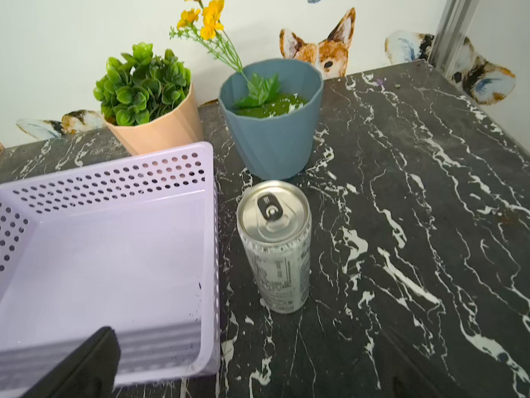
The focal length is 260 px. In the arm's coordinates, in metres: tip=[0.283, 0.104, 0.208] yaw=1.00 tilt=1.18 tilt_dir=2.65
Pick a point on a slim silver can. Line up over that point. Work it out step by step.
Slim silver can: at (274, 213)
Spot straight below the gripper: (286, 396)
Offset right in the image ~ 0.010 m (measured parallel to the ground, though from here the point appears left of the landing spot)
Offset up in the image ~ 0.092 m
Image right, in the arm's axes = (cos(yaw), sin(yaw)) = (cos(1.00), sin(1.00)) = (0.540, 0.841)
Image up, in the arm's axes = (-sin(yaw), cos(yaw)) = (-0.841, 0.540)
Move = offset right * image right + offset up * image up = 0.010 * (0.540, 0.841) + 0.092 * (-0.841, 0.540) = (-0.072, 0.058) m
Target = tip + move = (0.283, 0.104) + (-0.072, 0.058) = (0.211, 0.162) m
Distance to move = sqrt((-0.072)**2 + 0.058**2) = 0.092 m
Lined up already (within 0.02 m)? 0.092 >= 0.02, so no
